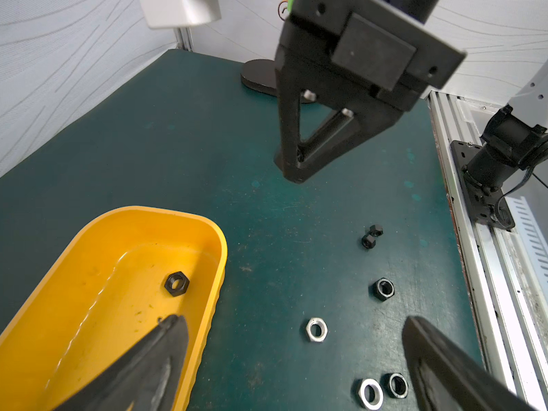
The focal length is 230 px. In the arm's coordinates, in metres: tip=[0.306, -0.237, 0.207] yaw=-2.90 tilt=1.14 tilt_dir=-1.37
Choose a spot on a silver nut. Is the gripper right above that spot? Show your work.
Silver nut: pixel (315, 321)
Spot straight below the gripper: (280, 368)
Gap right in the picture ≈ 0.040 m
Gap up in the picture ≈ 0.042 m
Picture right, in the arm's axes = (cos(yaw), sin(yaw)) = (cos(-2.90), sin(-2.90)) = (-0.971, -0.239)
Picture up, in the arm's axes = (-sin(yaw), cos(yaw)) = (0.239, -0.971)
Move = gap right × picture right + gap up × picture up = 0.040 × (-0.971, -0.239) + 0.042 × (0.239, -0.971) = (-0.029, -0.050) m
New position = tip + move = (0.306, -0.237) + (-0.029, -0.050) = (0.277, -0.287) m
Length of the move = √((-0.029)² + (-0.050)²) = 0.058 m
Lined up (within 0.02 m)? 0.058 ≥ 0.02, so no
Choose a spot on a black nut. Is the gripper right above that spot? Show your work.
Black nut: pixel (178, 280)
Spot straight below the gripper: (280, 368)
Gap right in the picture ≈ -0.131 m
Gap up in the picture ≈ 0.085 m
Picture right, in the arm's axes = (cos(yaw), sin(yaw)) = (cos(-2.90), sin(-2.90)) = (-0.971, -0.239)
Picture up, in the arm's axes = (-sin(yaw), cos(yaw)) = (0.239, -0.971)
Move = gap right × picture right + gap up × picture up = -0.131 × (-0.971, -0.239) + 0.085 × (0.239, -0.971) = (0.148, -0.051) m
New position = tip + move = (0.306, -0.237) + (0.148, -0.051) = (0.454, -0.288) m
Length of the move = √(0.148² + (-0.051)²) = 0.157 m
Lined up (within 0.02 m)? 0.157 ≥ 0.02, so no
